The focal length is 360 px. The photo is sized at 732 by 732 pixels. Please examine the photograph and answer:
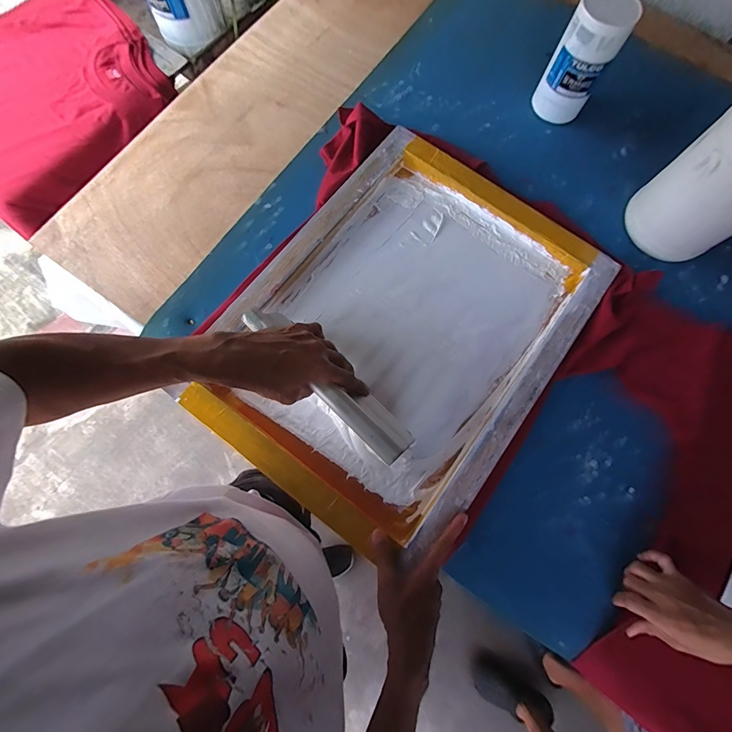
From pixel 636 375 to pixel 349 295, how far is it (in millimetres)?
485

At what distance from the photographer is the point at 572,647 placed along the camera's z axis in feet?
1.623

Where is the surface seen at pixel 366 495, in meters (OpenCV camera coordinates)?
(0.000, 0.190, 0.530)

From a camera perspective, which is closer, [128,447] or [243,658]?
[243,658]

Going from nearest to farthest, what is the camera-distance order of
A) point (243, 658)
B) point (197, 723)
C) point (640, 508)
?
point (197, 723), point (243, 658), point (640, 508)

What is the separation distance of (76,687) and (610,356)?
0.695 meters

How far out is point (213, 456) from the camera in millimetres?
1399

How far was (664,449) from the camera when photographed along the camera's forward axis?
0.570 m

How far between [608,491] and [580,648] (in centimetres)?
21.7

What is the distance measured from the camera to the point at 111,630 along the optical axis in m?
0.201

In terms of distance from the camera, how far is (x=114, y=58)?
0.748 metres

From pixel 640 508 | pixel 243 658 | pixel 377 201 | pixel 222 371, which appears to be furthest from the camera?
pixel 377 201

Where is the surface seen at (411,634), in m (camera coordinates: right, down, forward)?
(0.052, 0.305, 0.410)

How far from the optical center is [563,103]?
2.246 feet

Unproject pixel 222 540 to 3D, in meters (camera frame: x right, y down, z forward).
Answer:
(-0.130, 0.158, 0.326)

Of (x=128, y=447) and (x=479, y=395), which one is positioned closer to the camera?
(x=479, y=395)

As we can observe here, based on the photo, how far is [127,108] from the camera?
73.0 centimetres

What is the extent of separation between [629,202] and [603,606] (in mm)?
670

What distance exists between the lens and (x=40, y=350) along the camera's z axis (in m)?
0.317

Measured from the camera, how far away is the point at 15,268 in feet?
5.202

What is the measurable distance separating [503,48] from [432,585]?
1.015 meters

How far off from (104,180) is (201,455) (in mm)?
1027

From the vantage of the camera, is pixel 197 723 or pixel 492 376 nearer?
pixel 197 723
